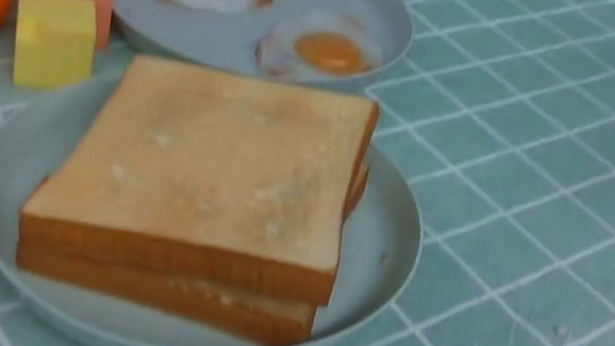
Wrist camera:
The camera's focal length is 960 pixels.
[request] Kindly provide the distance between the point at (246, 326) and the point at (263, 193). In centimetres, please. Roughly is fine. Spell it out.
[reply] Five centimetres.
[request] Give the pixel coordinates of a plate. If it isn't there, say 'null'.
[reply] (383, 242)
